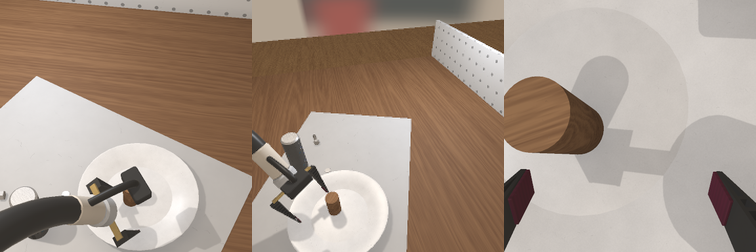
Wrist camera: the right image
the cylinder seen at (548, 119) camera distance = 0.10 m
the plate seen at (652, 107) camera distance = 0.16 m
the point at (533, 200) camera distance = 0.16 m
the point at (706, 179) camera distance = 0.14 m
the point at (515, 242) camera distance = 0.15 m
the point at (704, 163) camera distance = 0.14 m
